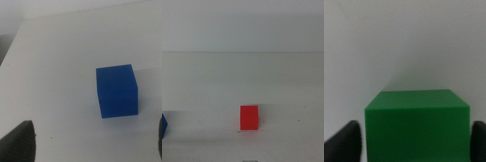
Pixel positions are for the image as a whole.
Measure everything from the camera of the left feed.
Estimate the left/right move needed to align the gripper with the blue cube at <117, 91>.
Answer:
2.5 centimetres to the right
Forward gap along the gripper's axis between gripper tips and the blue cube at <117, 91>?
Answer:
11.2 centimetres
